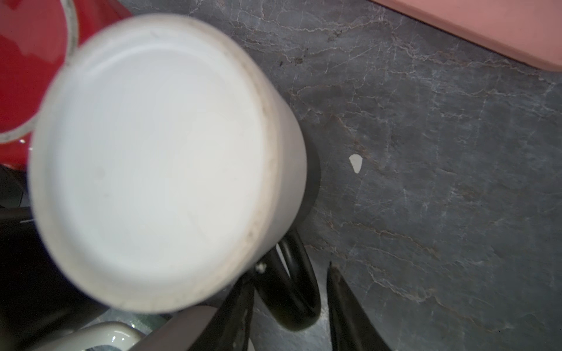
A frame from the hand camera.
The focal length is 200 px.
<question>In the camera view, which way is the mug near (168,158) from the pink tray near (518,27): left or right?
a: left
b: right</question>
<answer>a</answer>
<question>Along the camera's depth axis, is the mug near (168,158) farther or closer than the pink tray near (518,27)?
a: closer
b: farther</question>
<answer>a</answer>
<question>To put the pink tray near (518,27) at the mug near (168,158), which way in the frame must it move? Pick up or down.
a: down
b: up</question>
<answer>a</answer>
